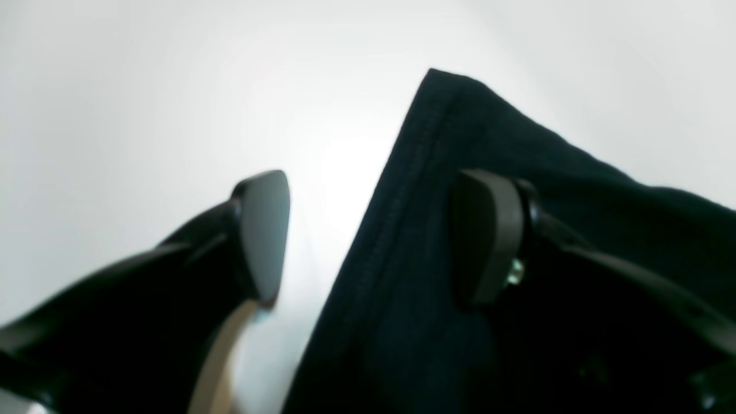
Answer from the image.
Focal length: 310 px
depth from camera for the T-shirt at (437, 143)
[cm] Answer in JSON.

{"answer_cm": 11.9}

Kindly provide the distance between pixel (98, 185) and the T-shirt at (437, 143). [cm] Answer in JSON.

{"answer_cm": 14.4}

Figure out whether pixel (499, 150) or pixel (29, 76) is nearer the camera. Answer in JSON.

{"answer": "pixel (499, 150)"}

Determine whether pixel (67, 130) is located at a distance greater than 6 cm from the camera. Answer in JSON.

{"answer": true}

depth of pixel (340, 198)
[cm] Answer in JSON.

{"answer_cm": 12.9}

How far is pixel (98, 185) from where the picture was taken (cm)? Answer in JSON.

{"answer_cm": 13.2}

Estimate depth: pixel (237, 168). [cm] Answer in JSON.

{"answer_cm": 13.4}

